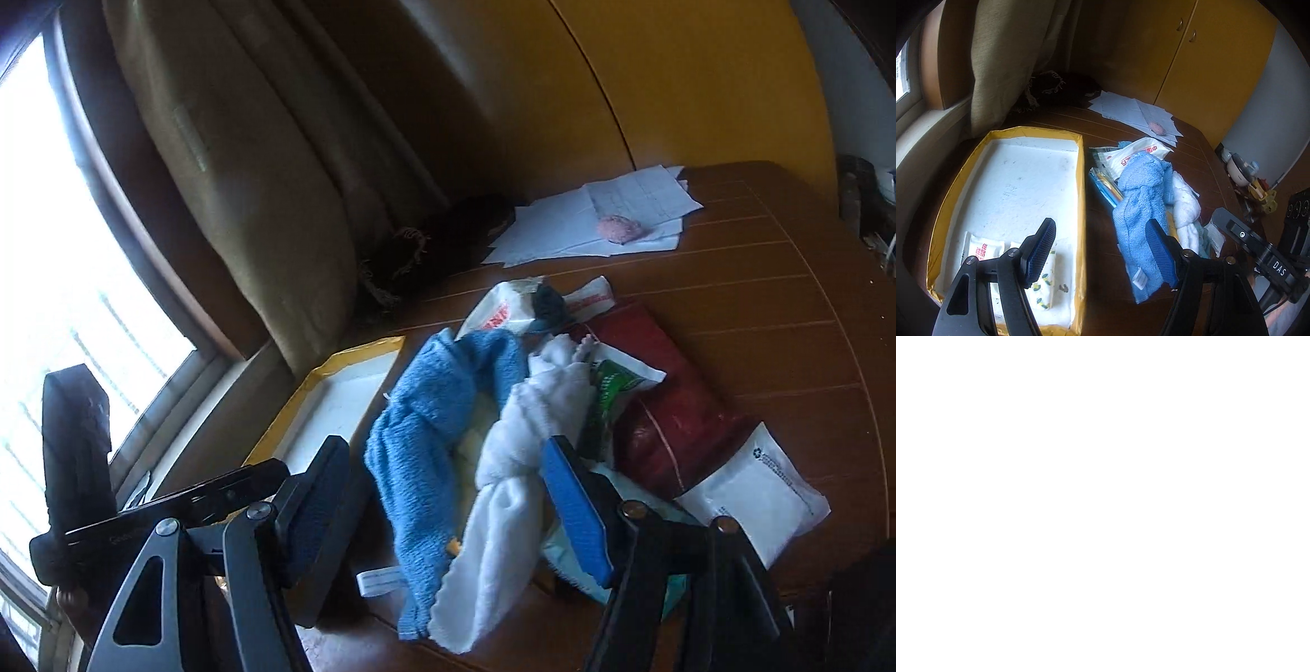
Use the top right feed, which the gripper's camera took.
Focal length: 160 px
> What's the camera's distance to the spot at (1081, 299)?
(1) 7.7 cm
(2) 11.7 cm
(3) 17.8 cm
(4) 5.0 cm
2
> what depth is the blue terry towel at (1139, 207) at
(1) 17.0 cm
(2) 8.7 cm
1
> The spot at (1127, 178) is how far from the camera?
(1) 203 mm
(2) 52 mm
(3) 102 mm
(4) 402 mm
1
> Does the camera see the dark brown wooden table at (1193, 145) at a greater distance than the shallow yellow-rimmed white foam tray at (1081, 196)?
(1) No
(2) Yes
2
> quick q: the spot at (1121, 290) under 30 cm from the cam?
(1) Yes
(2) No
1
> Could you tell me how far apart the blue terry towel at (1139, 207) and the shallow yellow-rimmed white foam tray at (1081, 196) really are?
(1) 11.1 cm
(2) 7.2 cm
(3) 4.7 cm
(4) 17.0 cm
2
